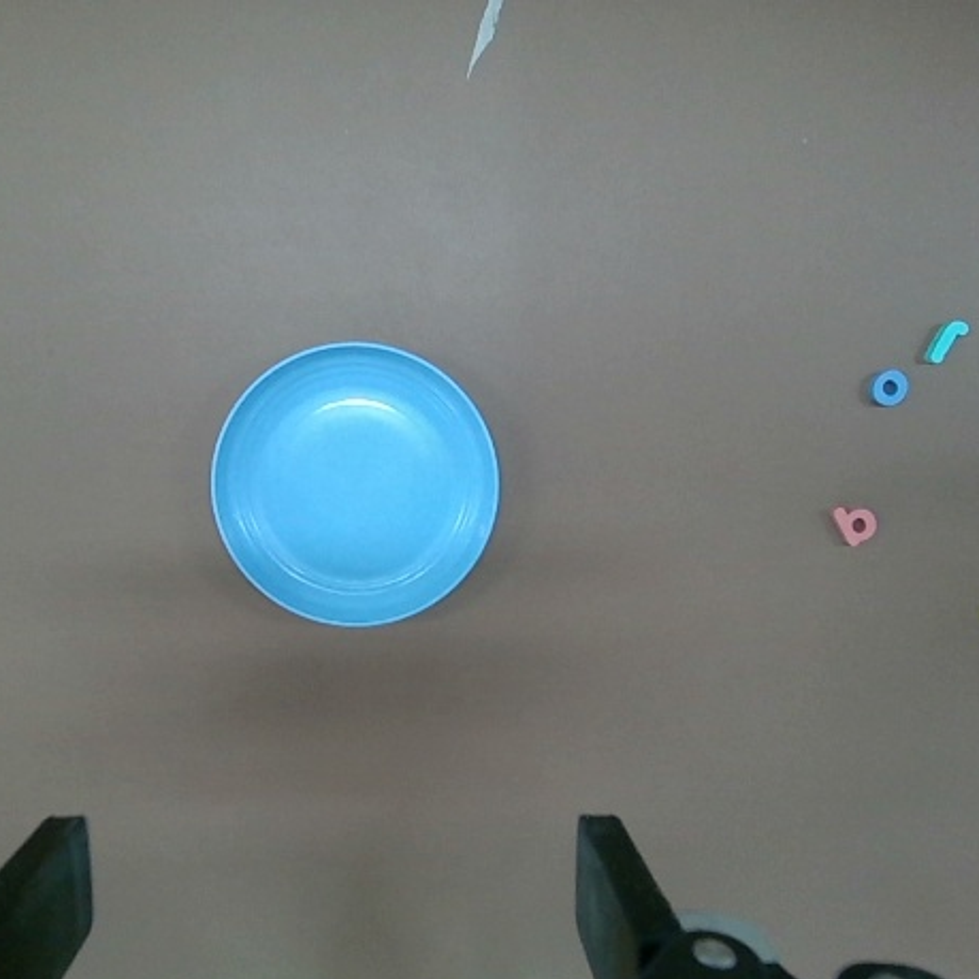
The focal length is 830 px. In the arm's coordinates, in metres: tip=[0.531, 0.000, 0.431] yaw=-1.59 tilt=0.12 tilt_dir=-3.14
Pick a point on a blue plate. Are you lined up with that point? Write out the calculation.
Blue plate: at (355, 474)
Where the gripper would land: (371, 482)
Error right in the picture ≈ -0.012 m
Error up in the picture ≈ 0.006 m
Picture right, in the arm's axes = (cos(yaw), sin(yaw)) = (cos(-1.59), sin(-1.59)) = (-0.019, -1.000)
Picture up, in the arm's axes = (-sin(yaw), cos(yaw)) = (1.000, -0.019)
Move = error right * picture right + error up * picture up = -0.012 * (-0.019, -1.000) + 0.006 * (1.000, -0.019) = (0.006, 0.012) m
New position = tip + move = (0.531, 0.000) + (0.006, 0.012) = (0.537, 0.012) m
Distance to move = sqrt(0.006^2 + 0.012^2) = 0.013 m
Lined up (within 0.02 m)? 0.013 < 0.02, so yes
